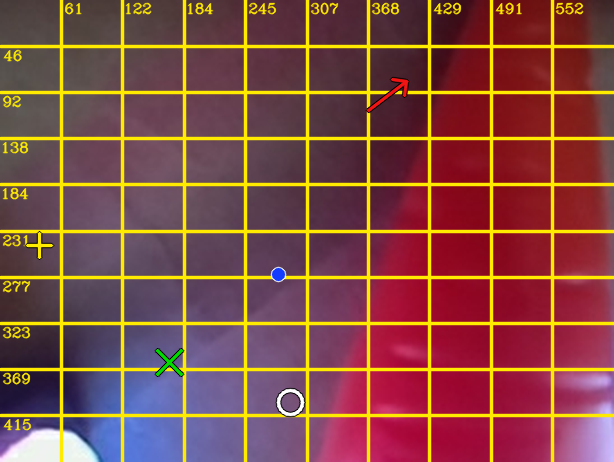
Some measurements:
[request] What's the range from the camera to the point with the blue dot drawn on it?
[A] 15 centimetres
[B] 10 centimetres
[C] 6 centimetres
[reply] C
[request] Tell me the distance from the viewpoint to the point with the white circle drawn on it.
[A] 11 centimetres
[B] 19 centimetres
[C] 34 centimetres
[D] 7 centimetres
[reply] D
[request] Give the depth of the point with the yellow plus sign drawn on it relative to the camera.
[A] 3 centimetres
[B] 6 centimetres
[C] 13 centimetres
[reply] B
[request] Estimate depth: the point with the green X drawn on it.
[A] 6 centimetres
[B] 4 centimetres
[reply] A
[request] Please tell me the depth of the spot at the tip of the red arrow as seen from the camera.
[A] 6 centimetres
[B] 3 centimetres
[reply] A
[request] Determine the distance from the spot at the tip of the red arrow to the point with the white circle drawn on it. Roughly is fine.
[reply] 3 centimetres
